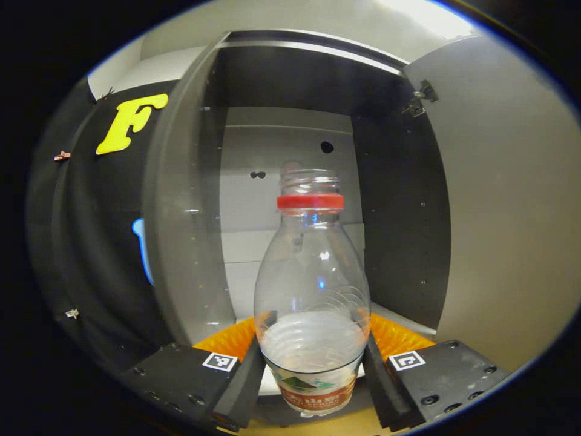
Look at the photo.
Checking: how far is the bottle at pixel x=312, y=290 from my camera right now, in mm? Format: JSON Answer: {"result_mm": 82}
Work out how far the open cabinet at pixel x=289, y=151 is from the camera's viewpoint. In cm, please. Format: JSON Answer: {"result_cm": 46.8}
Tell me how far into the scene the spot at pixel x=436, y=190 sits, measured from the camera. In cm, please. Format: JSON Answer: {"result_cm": 25.0}
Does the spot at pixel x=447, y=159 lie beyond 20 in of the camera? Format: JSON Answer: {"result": false}
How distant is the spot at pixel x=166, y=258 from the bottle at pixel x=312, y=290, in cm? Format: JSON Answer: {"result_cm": 11.7}
